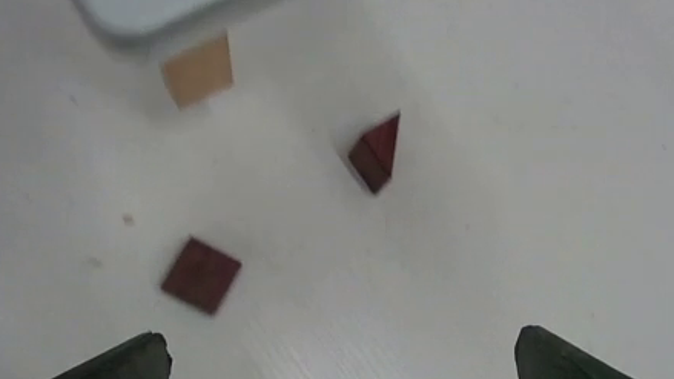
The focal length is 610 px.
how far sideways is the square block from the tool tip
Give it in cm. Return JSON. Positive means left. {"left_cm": 7.3}
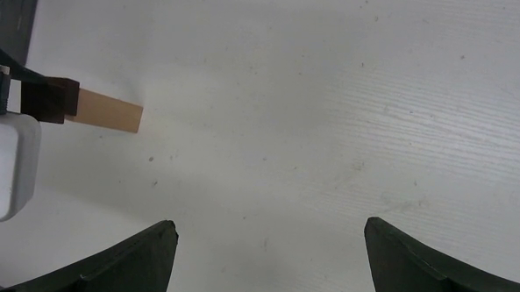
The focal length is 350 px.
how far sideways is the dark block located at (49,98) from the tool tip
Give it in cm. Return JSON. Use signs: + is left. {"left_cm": 17.8}
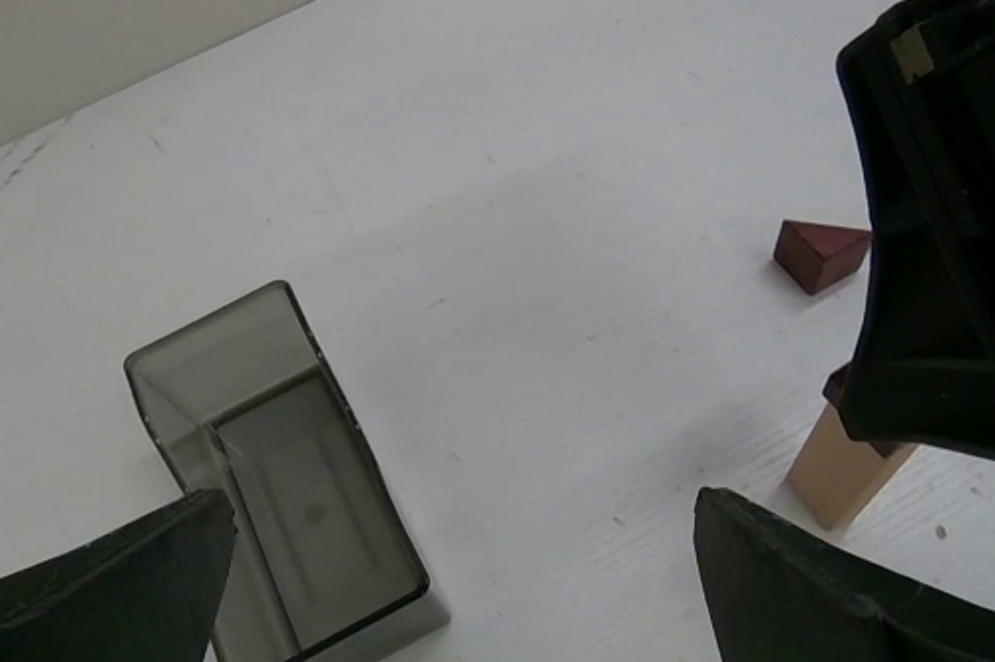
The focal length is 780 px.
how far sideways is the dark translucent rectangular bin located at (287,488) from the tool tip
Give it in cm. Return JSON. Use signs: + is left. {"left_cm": 8.8}
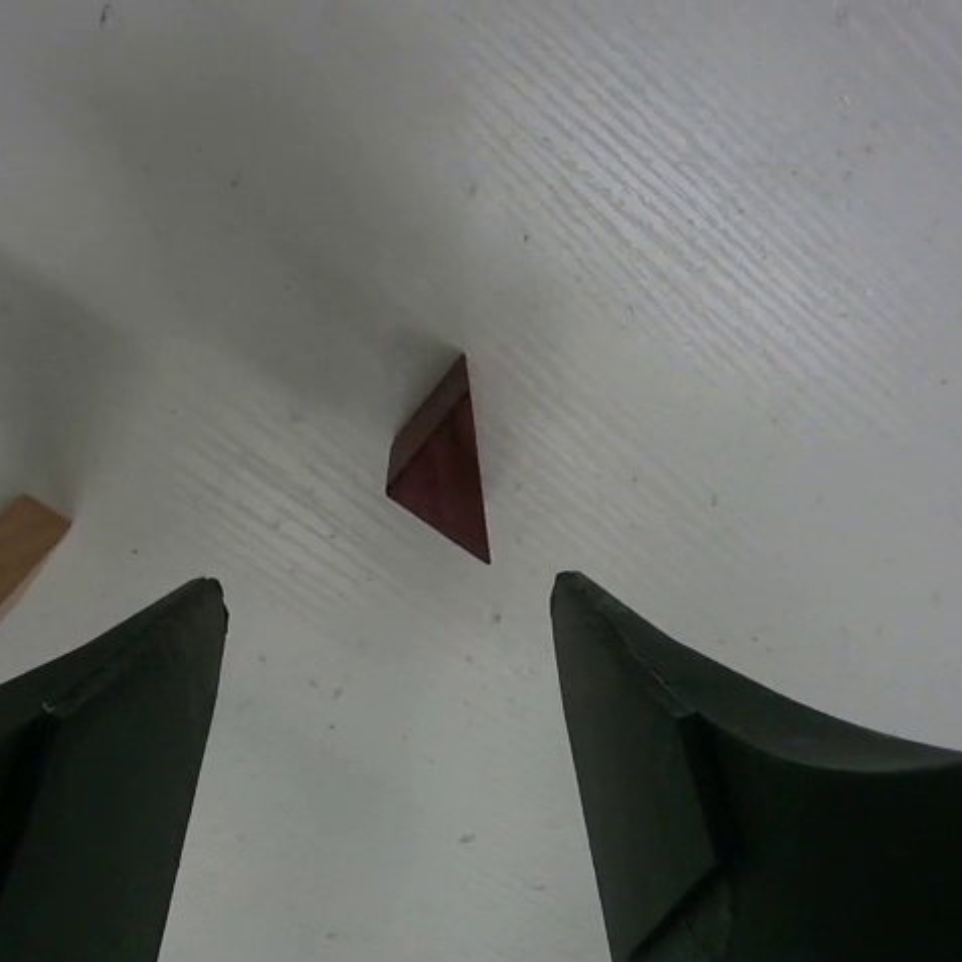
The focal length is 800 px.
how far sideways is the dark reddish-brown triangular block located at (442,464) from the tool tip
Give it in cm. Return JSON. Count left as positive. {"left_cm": -1.1}
